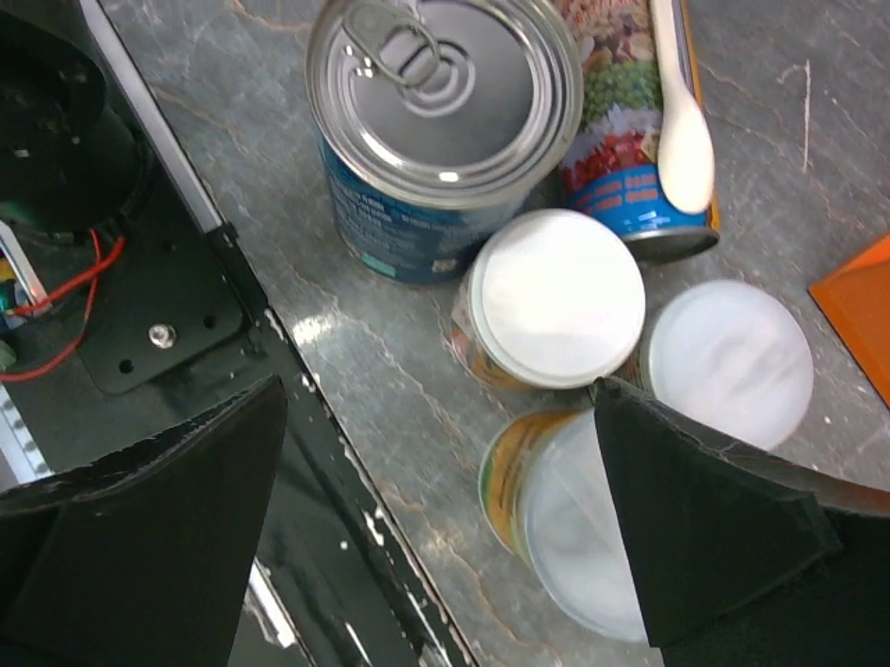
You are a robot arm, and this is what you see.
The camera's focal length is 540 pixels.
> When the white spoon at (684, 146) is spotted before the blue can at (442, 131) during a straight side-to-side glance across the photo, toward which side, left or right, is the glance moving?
Left
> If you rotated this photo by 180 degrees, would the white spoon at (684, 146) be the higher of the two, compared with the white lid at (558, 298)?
No
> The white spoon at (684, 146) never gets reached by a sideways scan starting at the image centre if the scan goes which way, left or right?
Left
